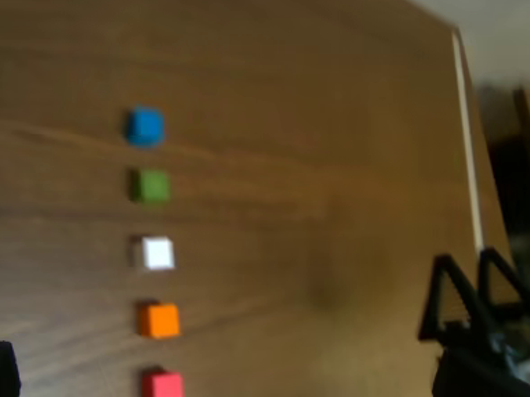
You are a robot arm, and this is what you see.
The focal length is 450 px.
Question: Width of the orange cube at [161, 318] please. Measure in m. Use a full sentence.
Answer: The breadth of the orange cube at [161, 318] is about 0.034 m.

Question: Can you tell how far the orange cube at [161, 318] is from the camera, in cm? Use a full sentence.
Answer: The distance between the lens and the orange cube at [161, 318] is 39.7 cm.

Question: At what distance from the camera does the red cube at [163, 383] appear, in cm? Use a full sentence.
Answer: Seen from the camera, the red cube at [163, 383] lies at a depth of 38.3 cm.

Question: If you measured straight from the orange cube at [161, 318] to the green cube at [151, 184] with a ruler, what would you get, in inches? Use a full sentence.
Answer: The orange cube at [161, 318] and the green cube at [151, 184] sit about 4.8 in from each other.

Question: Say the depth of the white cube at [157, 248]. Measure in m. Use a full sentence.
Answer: From where the picture was taken, the white cube at [157, 248] is about 0.408 m away.

